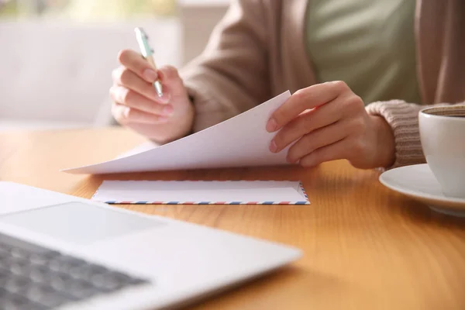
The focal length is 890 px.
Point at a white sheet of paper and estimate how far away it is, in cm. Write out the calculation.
Location: (207, 146)
Endpoints: (66, 171), (273, 134)
Size in the image = sqrt((273 - 66)^2 + (171 - 134)^2) = 210 px
Actual size ≈ 23.2 cm
Distance = focal length * actual size / size in the image = 890 * 23.2 / 210 = 98.3 cm
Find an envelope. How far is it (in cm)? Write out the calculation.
Location: (201, 193)
Endpoints: (96, 191), (305, 193)
Size in the image = sqrt((305 - 96)^2 + (193 - 191)^2) = 209 px
Actual size ≈ 21.7 cm
Distance = focal length * actual size / size in the image = 890 * 21.7 / 209 = 92.4 cm
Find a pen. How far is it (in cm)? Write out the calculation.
Location: (148, 55)
Endpoints: (138, 27), (161, 96)
Size in the image = sqrt((161 - 138)^2 + (96 - 27)^2) = 73 px
Actual size ≈ 9.1 cm
Distance = focal length * actual size / size in the image = 890 * 9.1 / 73 = 110.9 cm
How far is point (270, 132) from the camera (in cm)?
96.3
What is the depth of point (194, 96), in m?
1.23
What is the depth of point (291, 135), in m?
0.97
